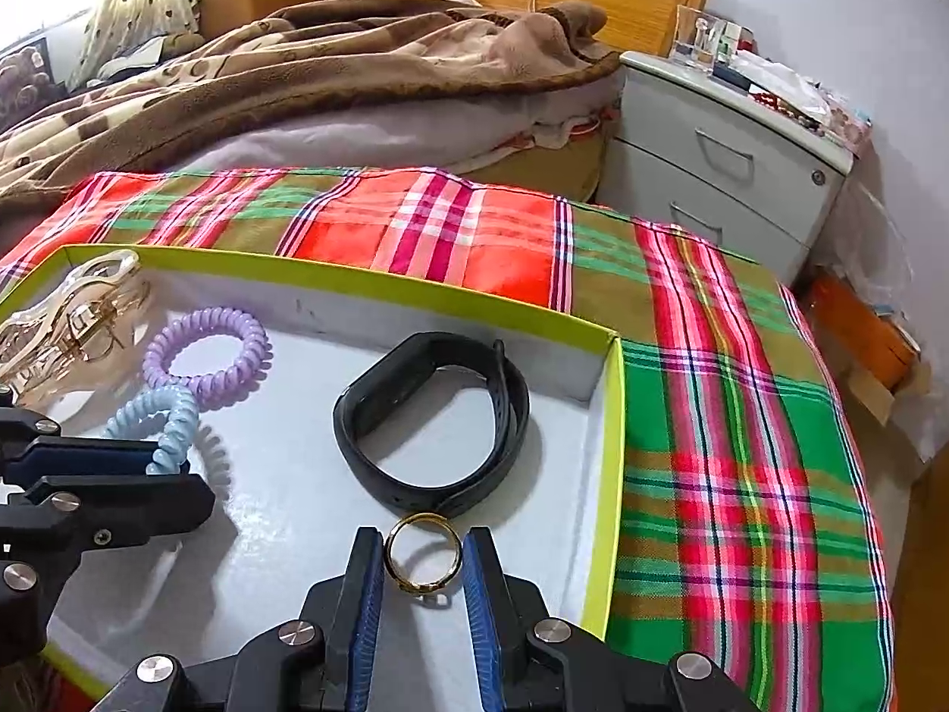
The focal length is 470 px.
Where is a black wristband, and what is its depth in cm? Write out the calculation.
Position in the image: (411, 364)
Edge pixels: (361, 483), (514, 366)
Size in the image = √((514 - 361)² + (483 - 366)²) = 193 px
Real size ≈ 6.2 cm
Distance = focal length · real size / size in the image = 470 · 6.2 / 193 = 15.1 cm
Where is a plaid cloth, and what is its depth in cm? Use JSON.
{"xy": [748, 559], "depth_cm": 12.7}
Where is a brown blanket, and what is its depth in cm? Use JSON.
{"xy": [242, 79], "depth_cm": 41.8}
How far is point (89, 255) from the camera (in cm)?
18.8
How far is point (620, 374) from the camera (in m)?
0.132
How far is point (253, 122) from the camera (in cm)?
41.5
